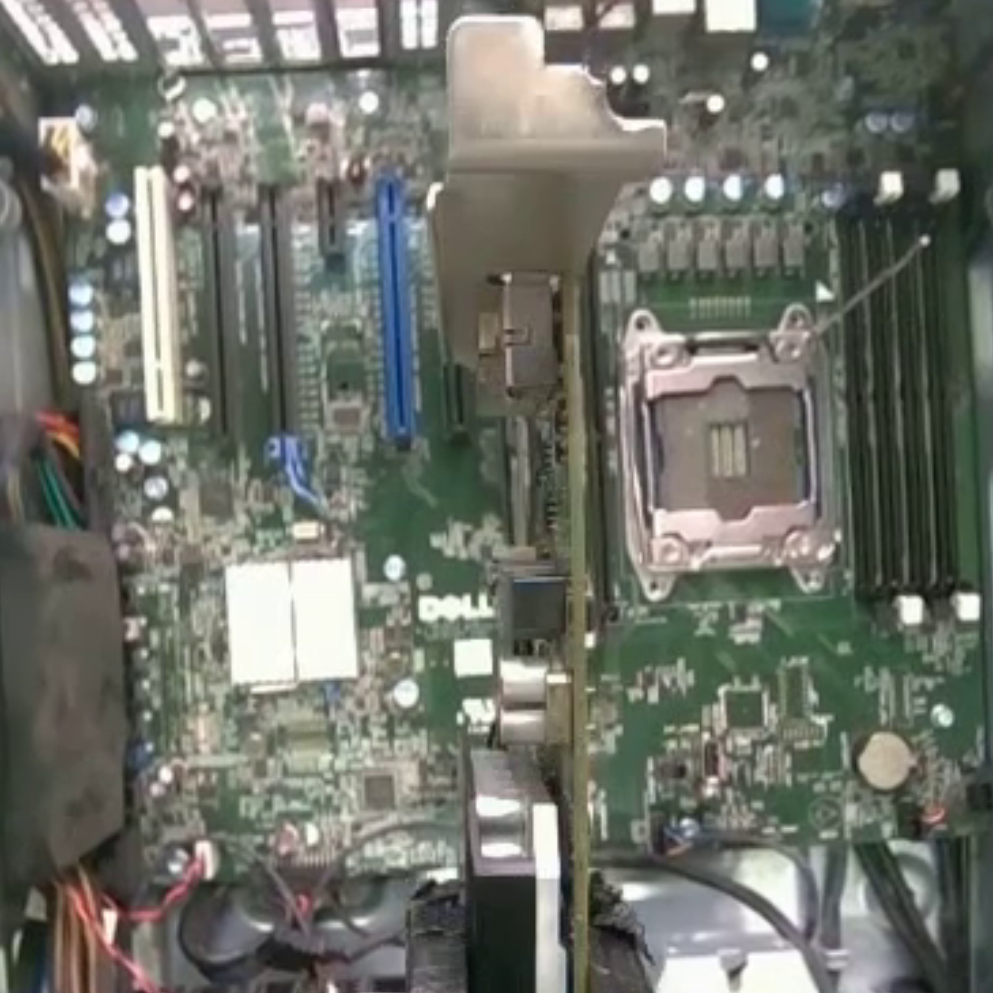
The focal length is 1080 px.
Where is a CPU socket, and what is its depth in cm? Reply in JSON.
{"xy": [722, 420], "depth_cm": 38.1}
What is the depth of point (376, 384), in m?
0.380
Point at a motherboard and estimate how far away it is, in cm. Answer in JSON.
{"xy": [316, 493], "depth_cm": 37.9}
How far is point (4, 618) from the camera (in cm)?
26.6
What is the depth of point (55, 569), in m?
0.301
